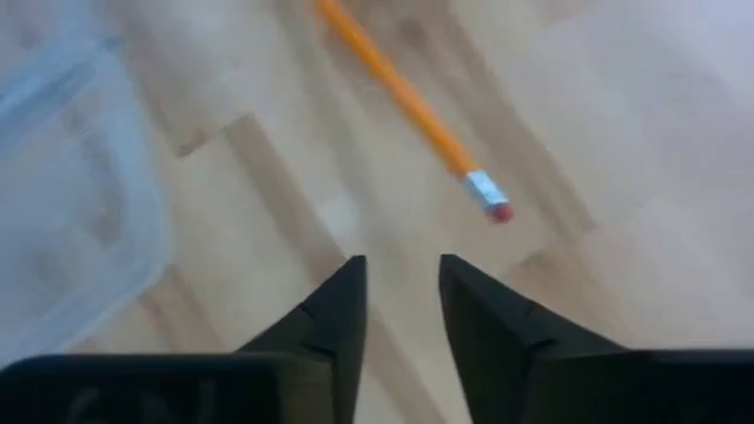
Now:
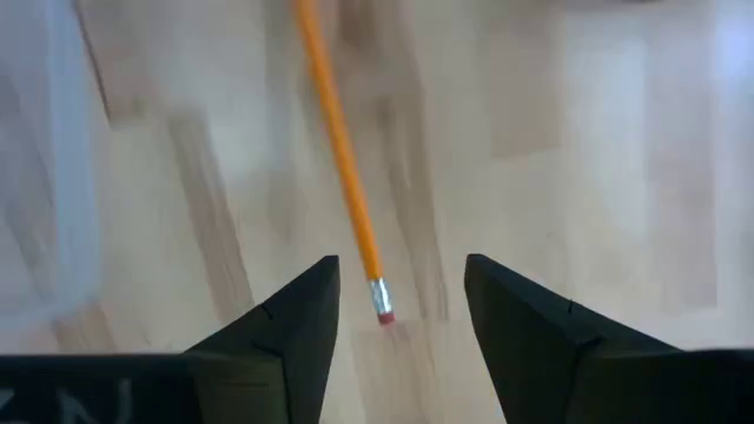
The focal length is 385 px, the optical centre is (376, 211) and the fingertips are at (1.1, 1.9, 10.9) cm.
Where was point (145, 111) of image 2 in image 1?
[207, 137]
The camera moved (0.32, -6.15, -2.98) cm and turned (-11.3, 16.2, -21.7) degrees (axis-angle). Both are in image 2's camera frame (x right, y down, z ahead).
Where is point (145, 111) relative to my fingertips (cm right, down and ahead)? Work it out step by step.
Match in image 1: (207, 137)
Lens distortion: small
Corrected for the turn = (207, 137) rotated by (11.3, -16.2, 21.7) degrees = (105, -67)
Disparity in y = -67 − 111 = -178 px
Pixels from centre = -67 − 211 = -278 px
Depth = (focal length × move down − pixels from centre × move ahead) ÷ disparity = (385 × (-6.15) − (-278) × (-2.98)) ÷ (-178) = (-2367.75 − 828.44) ÷ (-178) = -3196.19 ÷ (-178) = 18.0 cm
Right of the camera = (x − centre x) × depth ÷ focal length = (145 − 376) × 18.0 ÷ 385 = -10.8 cm
Down from the camera = (y − centre y) × depth ÷ focal length = (111 − 211) × 18.0 ÷ 385 = -4.7 cm
Offset = (right, down, depth) − fingertips = (-10.8, -4.7, 18.0) − (1.1, 1.9, 10.9) = (-11.9, -6.6, 7.1) cm
Between the fingers? no
